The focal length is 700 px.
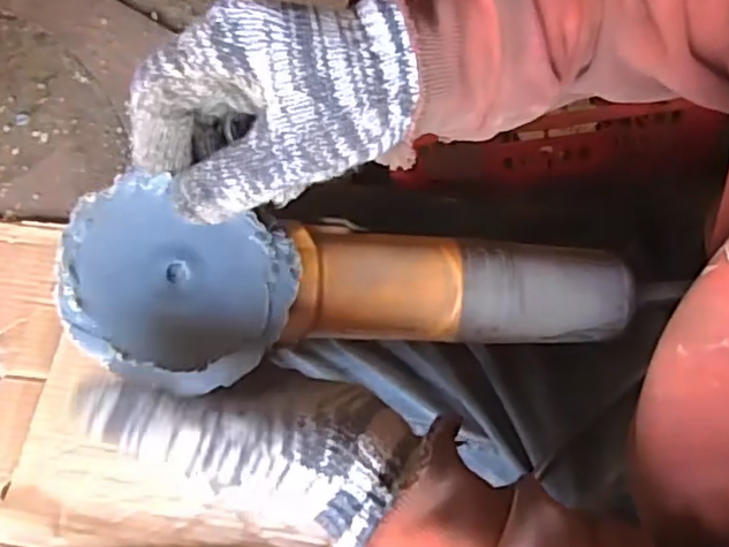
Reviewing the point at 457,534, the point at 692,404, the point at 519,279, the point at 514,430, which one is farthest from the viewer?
the point at 514,430

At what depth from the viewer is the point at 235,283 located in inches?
13.06

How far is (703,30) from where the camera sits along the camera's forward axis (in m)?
0.346

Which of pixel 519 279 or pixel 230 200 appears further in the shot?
pixel 519 279

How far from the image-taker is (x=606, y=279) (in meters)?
0.383

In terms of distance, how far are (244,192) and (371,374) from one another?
16.4cm

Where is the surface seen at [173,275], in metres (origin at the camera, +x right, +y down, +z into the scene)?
(-0.088, 0.001, 0.323)

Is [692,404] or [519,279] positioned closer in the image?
[692,404]

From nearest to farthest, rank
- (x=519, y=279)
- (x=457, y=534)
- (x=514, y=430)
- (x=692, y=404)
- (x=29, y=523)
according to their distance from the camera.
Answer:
1. (x=457, y=534)
2. (x=692, y=404)
3. (x=519, y=279)
4. (x=514, y=430)
5. (x=29, y=523)

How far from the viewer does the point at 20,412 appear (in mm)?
656

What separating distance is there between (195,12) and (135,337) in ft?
2.120

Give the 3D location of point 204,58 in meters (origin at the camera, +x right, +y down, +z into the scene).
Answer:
(-0.066, -0.089, 0.287)

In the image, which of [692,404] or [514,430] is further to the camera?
[514,430]

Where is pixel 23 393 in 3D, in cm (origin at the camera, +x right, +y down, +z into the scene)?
(-32.0, 11.2, 66.4)

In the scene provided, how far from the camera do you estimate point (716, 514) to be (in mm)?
312

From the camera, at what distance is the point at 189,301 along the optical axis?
1.060 ft

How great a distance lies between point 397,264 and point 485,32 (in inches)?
4.98

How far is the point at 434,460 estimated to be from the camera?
0.994ft

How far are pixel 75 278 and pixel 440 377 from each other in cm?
21.9

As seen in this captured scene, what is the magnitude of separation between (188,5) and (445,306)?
637mm

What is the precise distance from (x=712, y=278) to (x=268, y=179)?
0.197 m

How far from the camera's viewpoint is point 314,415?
0.296m

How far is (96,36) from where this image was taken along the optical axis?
80.5 cm
